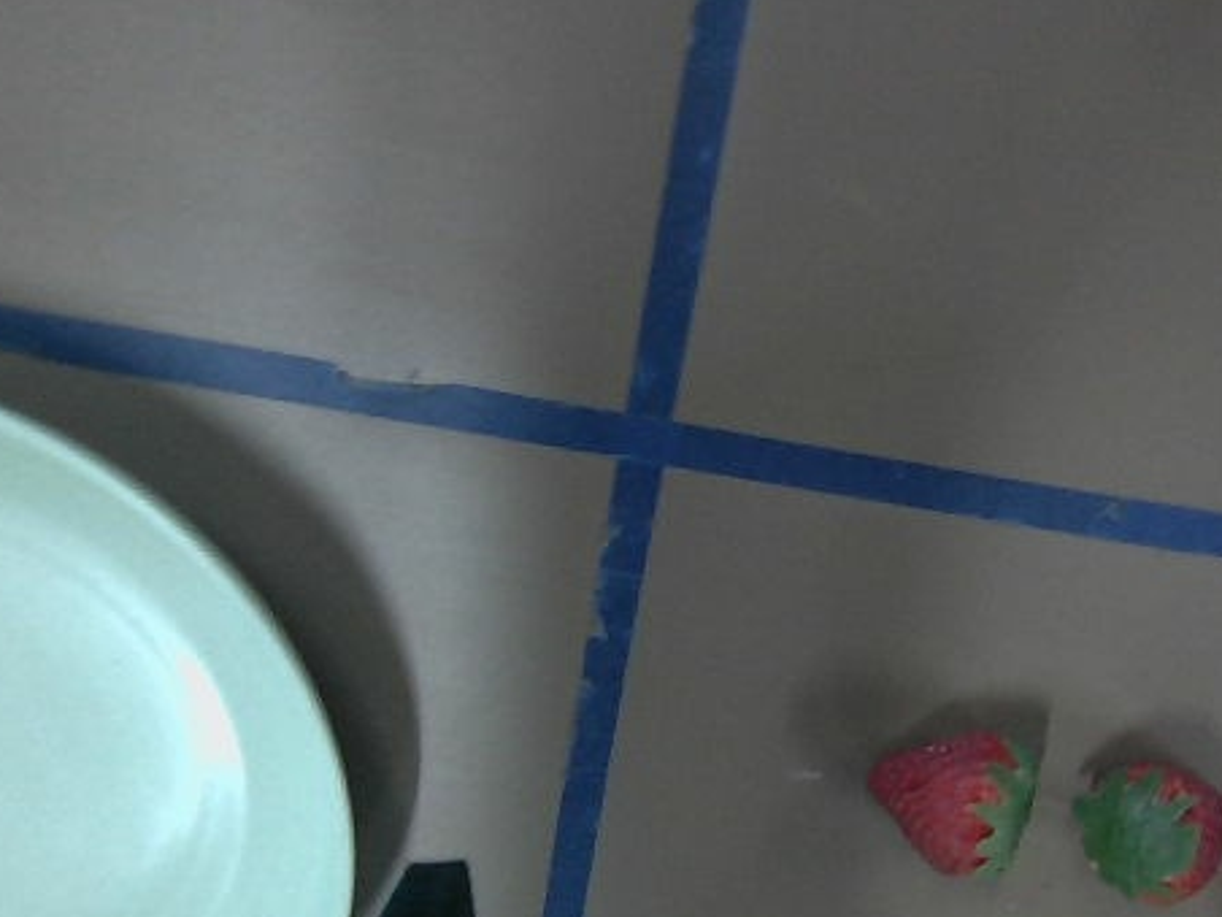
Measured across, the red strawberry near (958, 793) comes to 3 centimetres.
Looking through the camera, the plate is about 29 centimetres away.
